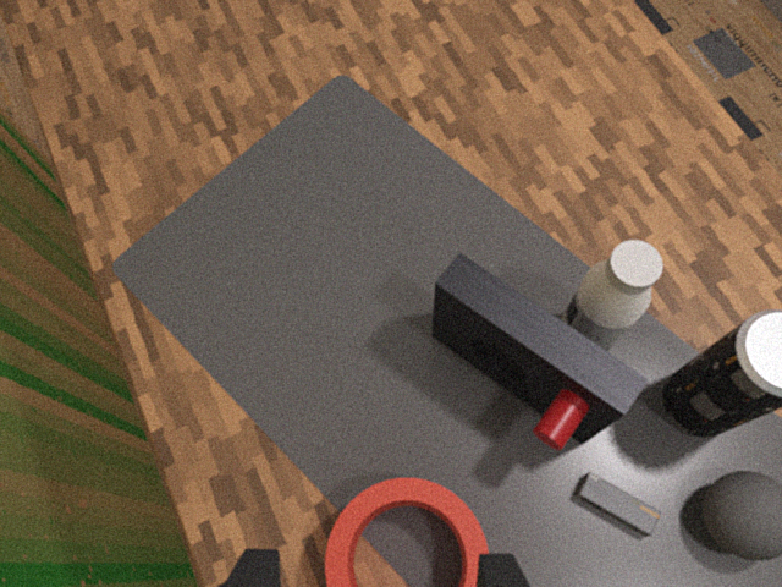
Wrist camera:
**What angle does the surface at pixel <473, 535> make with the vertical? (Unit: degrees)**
90 degrees

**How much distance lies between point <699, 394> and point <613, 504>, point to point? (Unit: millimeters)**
97 mm

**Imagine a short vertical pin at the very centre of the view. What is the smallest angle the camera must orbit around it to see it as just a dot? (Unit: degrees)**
22 degrees

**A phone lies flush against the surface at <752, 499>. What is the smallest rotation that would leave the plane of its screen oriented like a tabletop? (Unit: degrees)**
25 degrees

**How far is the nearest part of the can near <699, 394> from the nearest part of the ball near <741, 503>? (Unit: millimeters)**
27 mm

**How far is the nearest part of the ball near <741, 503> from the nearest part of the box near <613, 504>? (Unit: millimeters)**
26 mm

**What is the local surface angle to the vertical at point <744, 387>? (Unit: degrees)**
0 degrees

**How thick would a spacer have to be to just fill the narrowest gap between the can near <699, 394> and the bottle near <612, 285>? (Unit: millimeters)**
46 mm

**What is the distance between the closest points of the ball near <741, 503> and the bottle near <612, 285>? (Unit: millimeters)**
112 mm

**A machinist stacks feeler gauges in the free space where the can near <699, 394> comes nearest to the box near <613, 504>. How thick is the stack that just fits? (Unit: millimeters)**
62 mm

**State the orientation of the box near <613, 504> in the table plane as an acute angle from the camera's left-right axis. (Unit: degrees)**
31 degrees

